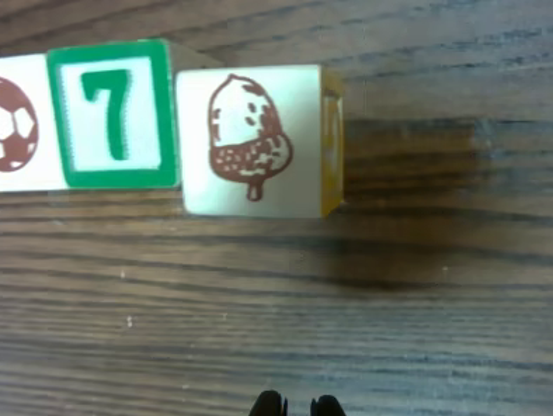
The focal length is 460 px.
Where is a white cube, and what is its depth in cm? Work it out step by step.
Location: (258, 113)
Edge pixels: (258, 68), (263, 215)
Span in the image = √((263 − 258)² + (215 − 68)²) = 147 px
Real span ≈ 2.9 cm
Depth = focal length × real span ÷ span in the image = 460 × 2.9 ÷ 147 = 9.1 cm
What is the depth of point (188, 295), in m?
0.14
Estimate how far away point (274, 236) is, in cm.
12.8
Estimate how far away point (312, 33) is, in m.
0.11
